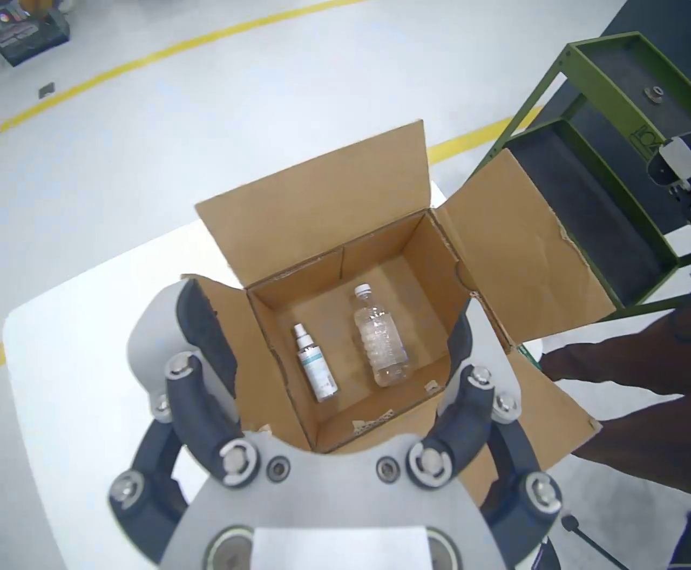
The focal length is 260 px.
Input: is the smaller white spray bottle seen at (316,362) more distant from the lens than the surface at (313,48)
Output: Nope.
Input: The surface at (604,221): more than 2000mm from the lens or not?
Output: Nope.
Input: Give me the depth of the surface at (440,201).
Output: About 58.6cm.
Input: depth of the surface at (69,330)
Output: About 48.3cm.
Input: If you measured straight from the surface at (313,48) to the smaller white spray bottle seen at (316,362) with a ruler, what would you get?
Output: About 196.3cm.
